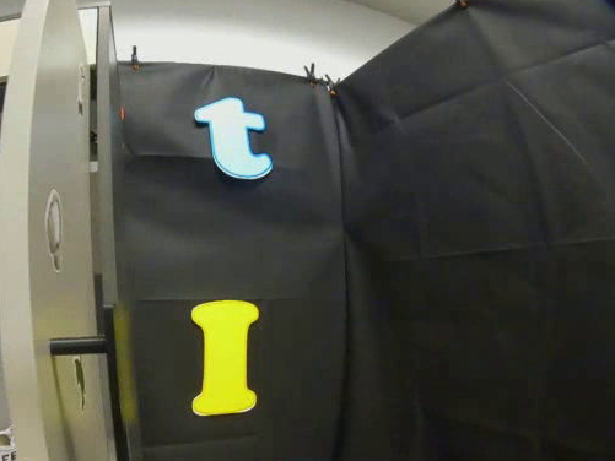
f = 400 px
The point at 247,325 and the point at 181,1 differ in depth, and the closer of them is the point at 247,325.
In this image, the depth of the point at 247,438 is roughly 89.1 cm.
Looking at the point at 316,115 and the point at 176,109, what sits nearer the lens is the point at 176,109.
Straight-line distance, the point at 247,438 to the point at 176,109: 103.7 cm.
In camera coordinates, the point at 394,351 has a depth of 92.3 cm.
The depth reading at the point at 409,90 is 95.3 cm.
